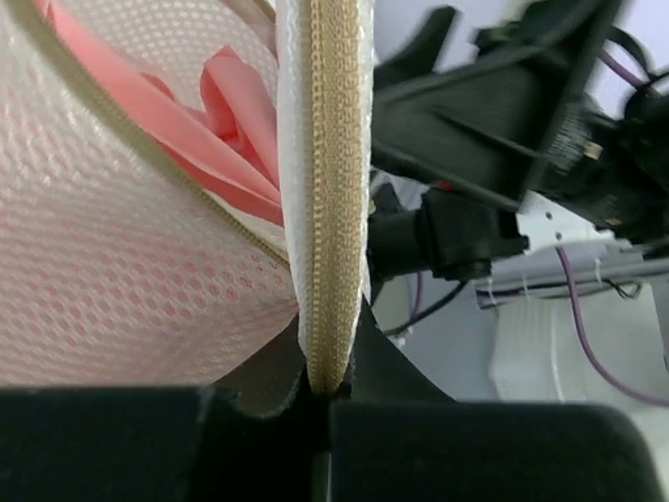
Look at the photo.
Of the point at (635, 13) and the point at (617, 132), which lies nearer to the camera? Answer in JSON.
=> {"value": "point at (617, 132)"}
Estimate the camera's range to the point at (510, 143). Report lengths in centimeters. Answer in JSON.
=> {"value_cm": 19.5}
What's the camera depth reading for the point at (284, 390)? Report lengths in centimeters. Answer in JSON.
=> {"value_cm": 7.8}
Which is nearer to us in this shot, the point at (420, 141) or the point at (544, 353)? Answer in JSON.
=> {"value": "point at (420, 141)"}
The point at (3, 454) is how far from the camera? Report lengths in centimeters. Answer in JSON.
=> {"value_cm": 3.3}
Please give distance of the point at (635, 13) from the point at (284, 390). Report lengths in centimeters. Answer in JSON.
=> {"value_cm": 67.2}
